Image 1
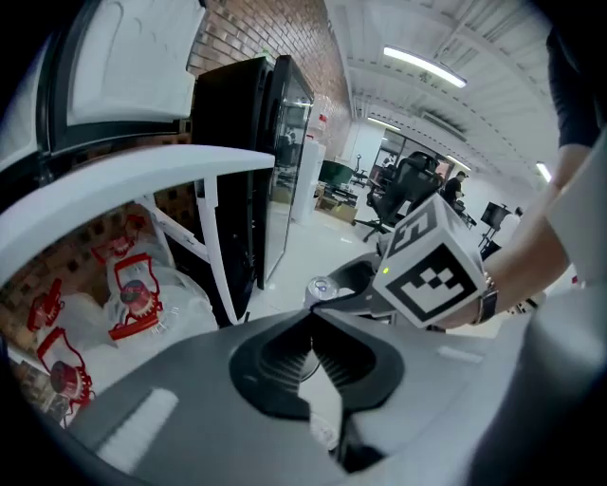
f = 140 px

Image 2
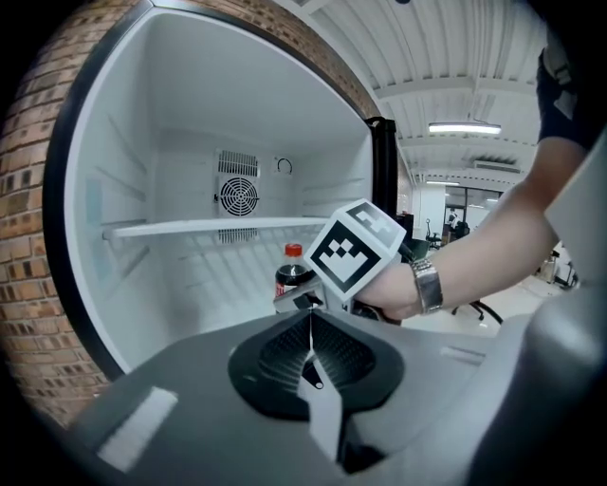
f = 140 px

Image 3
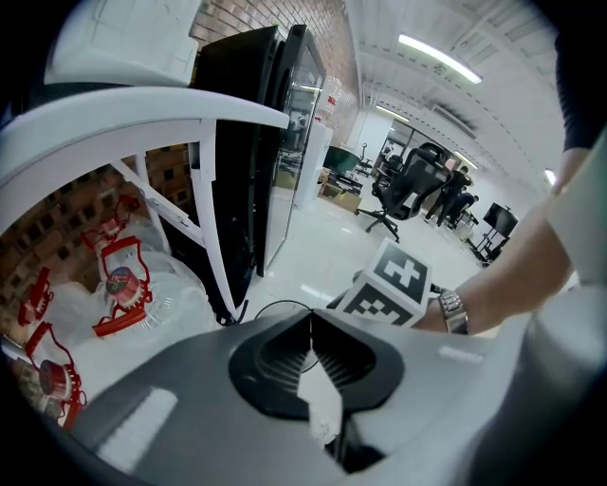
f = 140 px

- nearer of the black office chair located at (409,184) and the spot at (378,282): the spot at (378,282)
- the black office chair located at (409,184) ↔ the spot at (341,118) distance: 2.5 meters
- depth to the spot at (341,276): 1.0 meters
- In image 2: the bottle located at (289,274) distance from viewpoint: 0.2 meters
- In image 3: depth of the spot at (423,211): 3.3 meters
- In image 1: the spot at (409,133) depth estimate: 3.5 meters
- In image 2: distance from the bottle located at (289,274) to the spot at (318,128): 0.3 meters
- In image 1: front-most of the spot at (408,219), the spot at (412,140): the spot at (408,219)
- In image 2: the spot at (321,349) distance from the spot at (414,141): 4.0 meters
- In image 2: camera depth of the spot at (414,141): 2.4 meters
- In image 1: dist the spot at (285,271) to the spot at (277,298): 0.2 meters
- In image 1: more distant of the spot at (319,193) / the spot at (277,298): the spot at (319,193)
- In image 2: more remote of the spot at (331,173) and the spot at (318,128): the spot at (331,173)
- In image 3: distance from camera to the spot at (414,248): 1.7 meters
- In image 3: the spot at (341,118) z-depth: 2.5 meters
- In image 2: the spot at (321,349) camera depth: 0.1 meters
